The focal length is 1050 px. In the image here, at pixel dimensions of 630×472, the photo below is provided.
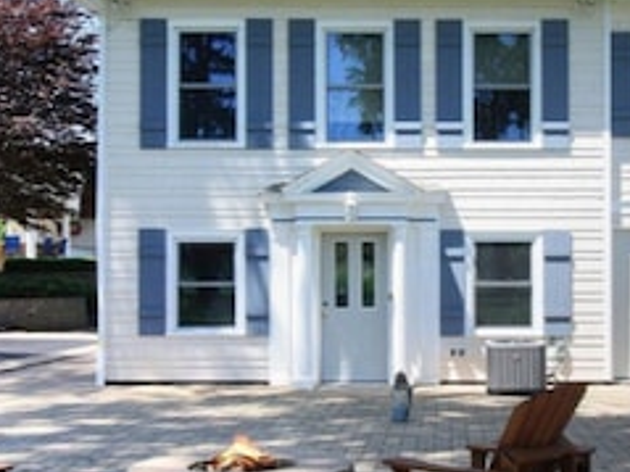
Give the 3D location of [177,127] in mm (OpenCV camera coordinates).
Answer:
(-1888, -1518, 15197)

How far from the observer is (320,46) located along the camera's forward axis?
49.2 ft

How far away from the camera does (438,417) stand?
1136 cm

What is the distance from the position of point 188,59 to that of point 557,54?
522 cm

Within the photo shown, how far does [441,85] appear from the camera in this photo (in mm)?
14686

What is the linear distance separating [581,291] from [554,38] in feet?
11.7

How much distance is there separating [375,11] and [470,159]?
2.46m

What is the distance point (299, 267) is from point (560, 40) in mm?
4835

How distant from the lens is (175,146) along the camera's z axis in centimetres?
1512

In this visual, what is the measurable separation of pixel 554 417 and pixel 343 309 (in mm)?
9457

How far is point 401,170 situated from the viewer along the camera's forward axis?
1473cm

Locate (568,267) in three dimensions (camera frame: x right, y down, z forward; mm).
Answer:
(3529, 436, 14277)

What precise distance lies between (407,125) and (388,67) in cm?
86

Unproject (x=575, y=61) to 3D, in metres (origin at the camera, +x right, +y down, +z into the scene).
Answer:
(3.67, -2.45, 14.47)

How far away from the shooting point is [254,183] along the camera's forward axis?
15.0 metres

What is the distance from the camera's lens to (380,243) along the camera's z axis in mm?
14786

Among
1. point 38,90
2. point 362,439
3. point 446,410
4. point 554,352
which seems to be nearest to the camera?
point 362,439

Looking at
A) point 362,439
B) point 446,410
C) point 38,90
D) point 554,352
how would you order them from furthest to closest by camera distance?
point 38,90
point 554,352
point 446,410
point 362,439

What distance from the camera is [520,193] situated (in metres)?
14.5

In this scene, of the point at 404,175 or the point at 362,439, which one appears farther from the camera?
the point at 404,175

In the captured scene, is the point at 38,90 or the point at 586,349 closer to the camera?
the point at 586,349

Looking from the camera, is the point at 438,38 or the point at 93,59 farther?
the point at 93,59

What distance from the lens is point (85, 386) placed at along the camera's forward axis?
14.9 metres
